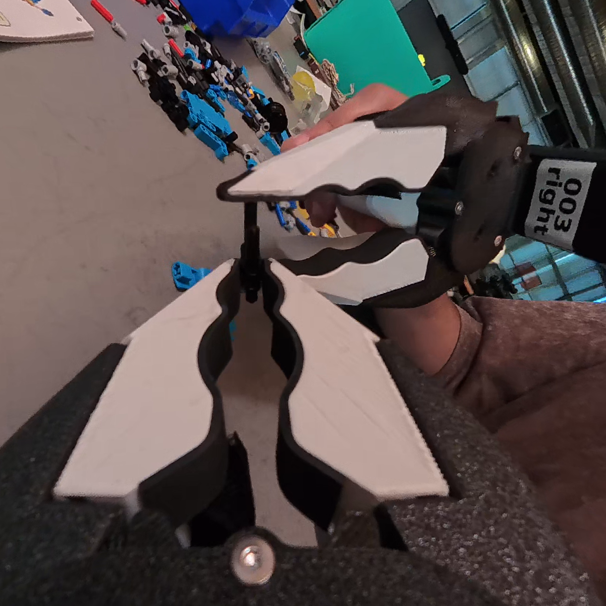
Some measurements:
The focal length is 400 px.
the point at 344,374 depth estimate	8.7 centimetres.
viewer distance to the point at 140,488	6.1 centimetres.
the point at 412,341 z distance from camera	40.0 centimetres.
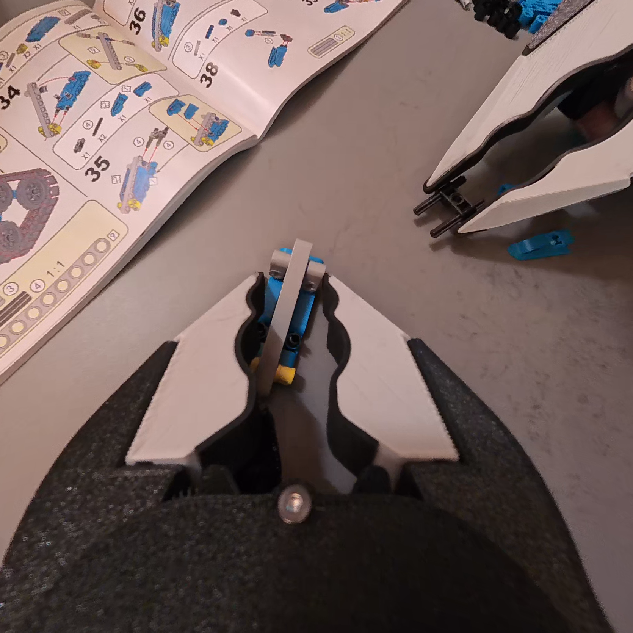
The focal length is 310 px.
the point at 412,345 depth estimate	9.4 centimetres.
viewer distance to the point at 18,108	13.7 centimetres.
the point at 64,228 z distance from camera	13.5 centimetres.
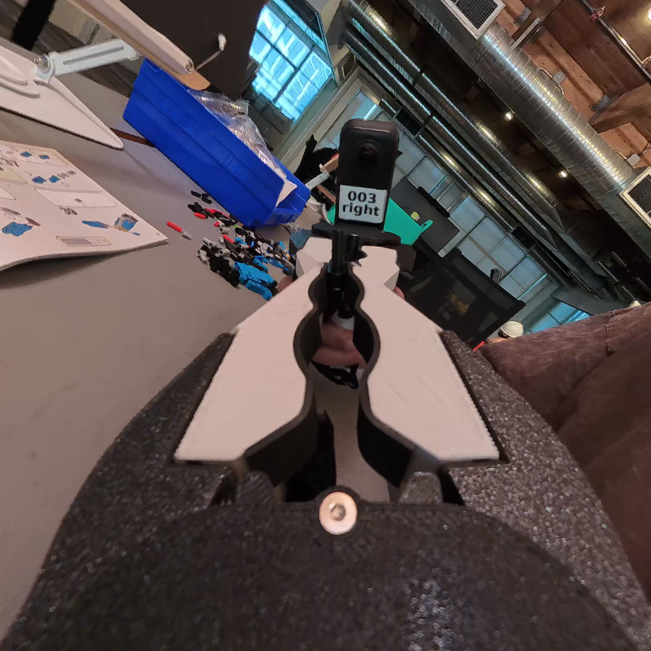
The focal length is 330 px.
the point at 533,141 depth estimate	407.1 centimetres.
viewer distance to the point at 129,227	30.4 centimetres.
the point at 526,117 z distance from camera	309.5 centimetres.
